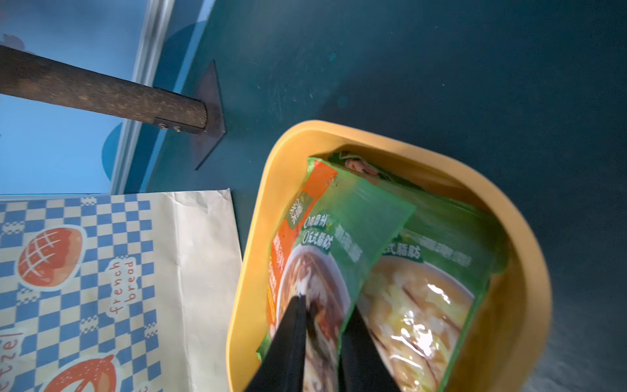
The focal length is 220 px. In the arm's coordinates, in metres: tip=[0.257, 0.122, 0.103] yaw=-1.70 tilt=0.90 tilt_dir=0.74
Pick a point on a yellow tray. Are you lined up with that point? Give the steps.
Yellow tray: at (258, 237)
Where the gripper would land if lowered straight down: (402, 268)
Gap right in the picture ~ -0.098 m
Gap up in the picture ~ 0.017 m
Picture right, in the arm's axes = (cos(yaw), sin(yaw)) = (cos(-1.70), sin(-1.70)) = (-0.129, -0.992)
Picture up, in the arm's axes = (-sin(yaw), cos(yaw)) = (0.992, -0.129)
Move = gap right * picture right + gap up * picture up = -0.098 * (-0.129, -0.992) + 0.017 * (0.992, -0.129) = (0.030, 0.095) m
New position = tip + move = (0.257, 0.122) + (0.030, 0.095) = (0.287, 0.217) m
Distance to move = sqrt(0.030**2 + 0.095**2) = 0.100 m
Lined up (within 0.02 m)? 0.100 >= 0.02, so no
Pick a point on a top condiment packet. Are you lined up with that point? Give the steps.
Top condiment packet: at (339, 230)
Where the gripper would land if lowered straight down: (402, 268)
Gap right in the picture ~ 0.014 m (as if seen from straight overhead; perspective puts the point's pixel left of the landing spot)
Gap up in the picture ~ 0.034 m
Picture right, in the arm's axes = (cos(yaw), sin(yaw)) = (cos(-1.70), sin(-1.70)) = (-0.129, -0.992)
Picture up, in the arm's axes = (-sin(yaw), cos(yaw)) = (0.992, -0.129)
Move = gap right * picture right + gap up * picture up = 0.014 * (-0.129, -0.992) + 0.034 * (0.992, -0.129) = (0.032, -0.018) m
New position = tip + move = (0.257, 0.122) + (0.032, -0.018) = (0.289, 0.104) m
Distance to move = sqrt(0.032**2 + (-0.018)**2) = 0.037 m
Lined up (within 0.02 m)? 0.037 >= 0.02, so no
